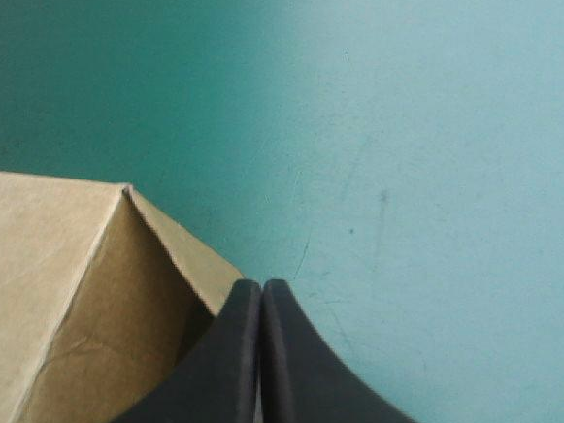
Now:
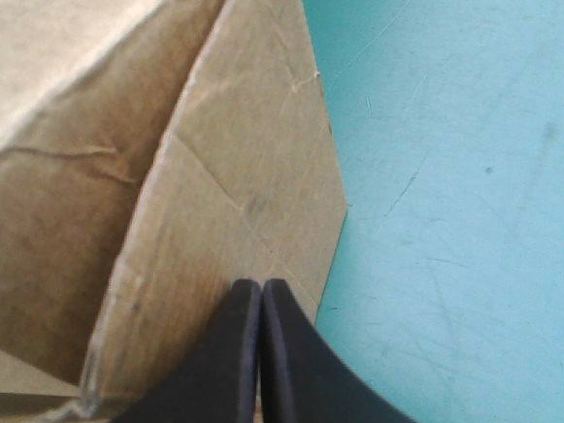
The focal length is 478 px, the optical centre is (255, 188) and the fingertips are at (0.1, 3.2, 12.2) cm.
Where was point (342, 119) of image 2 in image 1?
[251, 213]
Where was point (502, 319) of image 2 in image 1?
[379, 333]
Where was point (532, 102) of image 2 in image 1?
[369, 178]
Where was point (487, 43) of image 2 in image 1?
[334, 140]
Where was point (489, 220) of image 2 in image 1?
[359, 266]
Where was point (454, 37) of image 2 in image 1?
[312, 139]
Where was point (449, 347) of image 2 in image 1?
[353, 360]
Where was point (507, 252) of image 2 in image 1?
[374, 286]
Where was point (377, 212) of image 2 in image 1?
[288, 277]
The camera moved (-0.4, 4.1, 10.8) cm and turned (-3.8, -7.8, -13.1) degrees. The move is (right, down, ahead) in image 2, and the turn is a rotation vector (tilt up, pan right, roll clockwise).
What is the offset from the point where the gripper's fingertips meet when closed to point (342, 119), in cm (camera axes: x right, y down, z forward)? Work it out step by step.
Same point in image 1: (251, 213)
Lens distortion: small
Without the rotation = (251, 213) rotated by (3.8, 7.8, 13.1) degrees = (314, 187)
Shift in y = 187 - 119 = 68 px
Pixels from centre = 187 - 188 = -1 px
Depth = (focal length × move down - pixels from centre × move ahead) / shift = (478 × 4.1 - (-1) × 10.8) / 68 = (1959.8 - (-10.8)) / 68 = 1970.6 / 68 = 29.0 cm
Right of the camera = (x - centre x) × depth / focal length = (342 - 255) × 29.0 / 478 = 5.3 cm
Down from the camera = (y - centre y) × depth / focal length = (119 - 188) × 29.0 / 478 = -4.2 cm
From the fingertips = (right, down, depth) - fingertips = (5.3, -4.2, 29.0) - (0.1, 3.2, 12.2) = (5.2, -7.4, 16.8) cm
Between the fingers? no
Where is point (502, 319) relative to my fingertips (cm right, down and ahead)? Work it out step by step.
Same point in image 1: (379, 333)
Lens distortion: small
Without the rotation = (379, 333) rotated by (3.8, 7.8, 13.1) degrees = (414, 336)
Shift in x = 414 - 502 = -88 px
Pixels from centre = 414 - 255 = 159 px
Depth = (focal length × move right - pixels from centre × move ahead) / shift = (478 × (-0.4) - 159 × 10.8) / (-88) = (-191.2 - 1717.2) / (-88) = -1908.4 / (-88) = 21.7 cm
Right of the camera = (x - centre x) × depth / focal length = (502 - 255) × 21.7 / 478 = 11.2 cm
Down from the camera = (y - centre y) × depth / focal length = (319 - 188) × 21.7 / 478 = 5.9 cm
From the fingertips = (right, down, depth) - fingertips = (11.2, 5.9, 21.7) - (0.1, 3.2, 12.2) = (11.1, 2.7, 9.5) cm
Between the fingers? no
